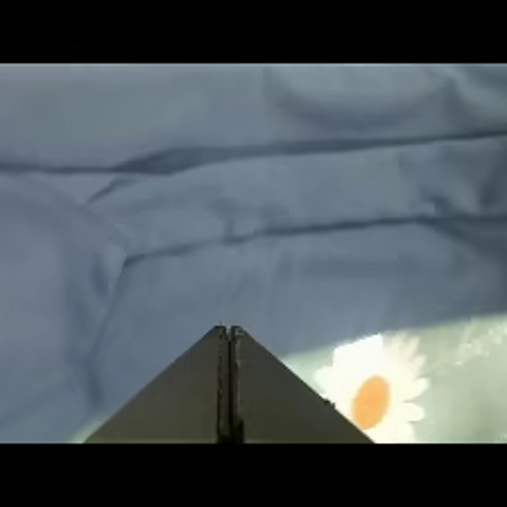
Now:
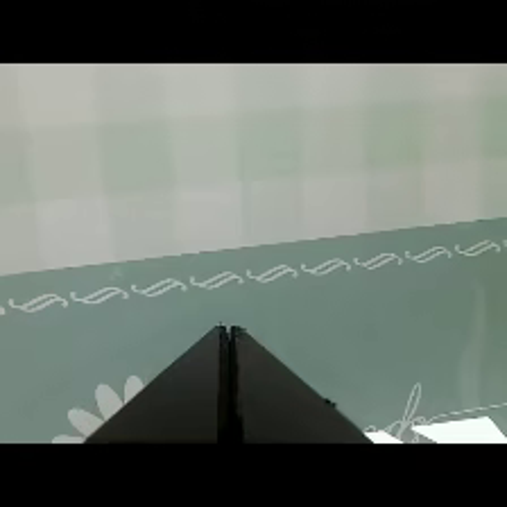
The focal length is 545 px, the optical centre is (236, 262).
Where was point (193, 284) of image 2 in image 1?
out of view
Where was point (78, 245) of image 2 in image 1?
out of view
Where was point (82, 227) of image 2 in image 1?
out of view
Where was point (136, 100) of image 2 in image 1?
out of view
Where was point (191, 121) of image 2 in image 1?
out of view
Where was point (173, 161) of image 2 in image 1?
out of view
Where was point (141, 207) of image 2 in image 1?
out of view
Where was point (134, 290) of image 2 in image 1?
out of view
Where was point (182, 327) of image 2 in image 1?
out of view
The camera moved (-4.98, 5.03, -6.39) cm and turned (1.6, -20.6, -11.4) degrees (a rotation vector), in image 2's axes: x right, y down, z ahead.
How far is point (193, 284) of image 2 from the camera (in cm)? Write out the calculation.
Match in image 1: out of view, so can't triangulate
Depth by eye ≈ 33.4 cm
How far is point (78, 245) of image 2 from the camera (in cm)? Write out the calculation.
Match in image 1: out of view, so can't triangulate
Depth by eye ≈ 31.8 cm
